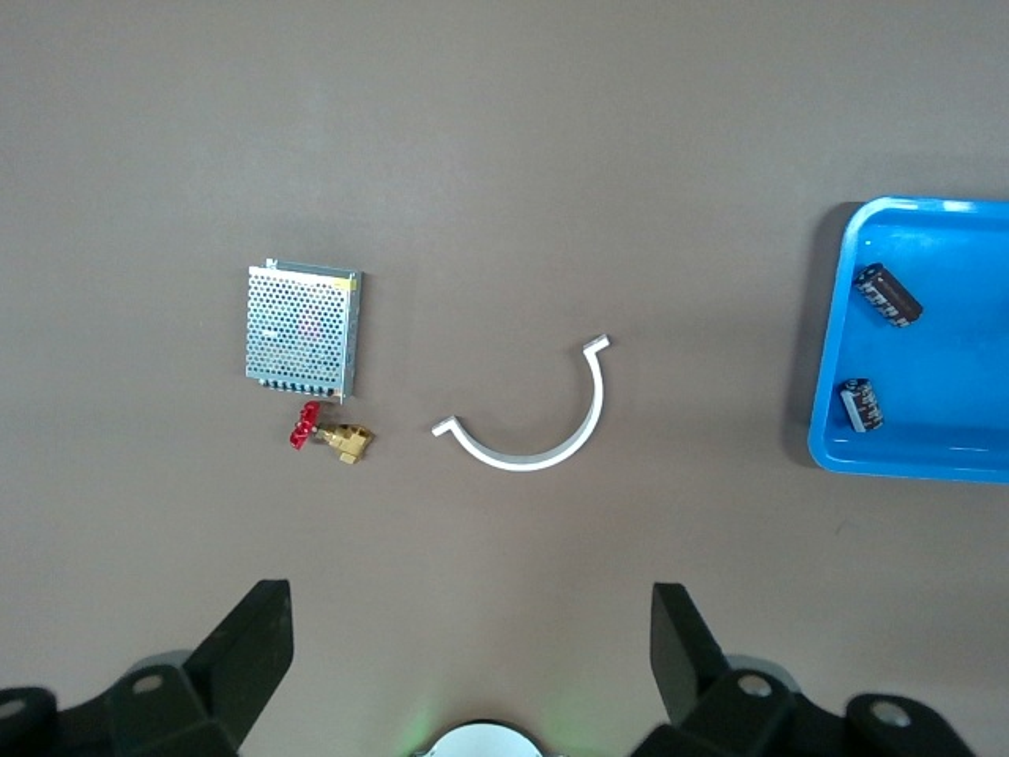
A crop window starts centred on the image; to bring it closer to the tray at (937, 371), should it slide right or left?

right

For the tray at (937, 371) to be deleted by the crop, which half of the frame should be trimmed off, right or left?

right

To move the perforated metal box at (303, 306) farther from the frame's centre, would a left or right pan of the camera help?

right

